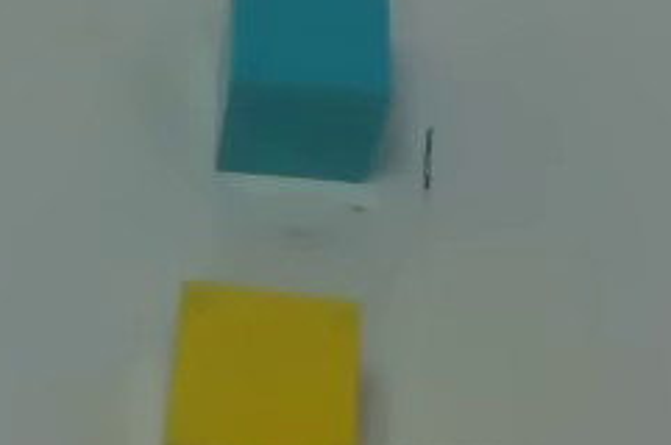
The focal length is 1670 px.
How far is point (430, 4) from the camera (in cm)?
47.5
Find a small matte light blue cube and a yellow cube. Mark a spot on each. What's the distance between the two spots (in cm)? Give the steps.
Small matte light blue cube: at (310, 57), depth ≈ 41.1 cm
Yellow cube: at (265, 382), depth ≈ 35.8 cm
Difference across the image ≈ 7.3 cm
Depth difference = 41.1 − 35.8 = 5.3 cm
Straight-line distance = √(difference across the image² + depth difference²) = √(7.3² + 5.3²) = 9.0 cm
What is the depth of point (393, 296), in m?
0.41
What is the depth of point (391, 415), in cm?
39.2
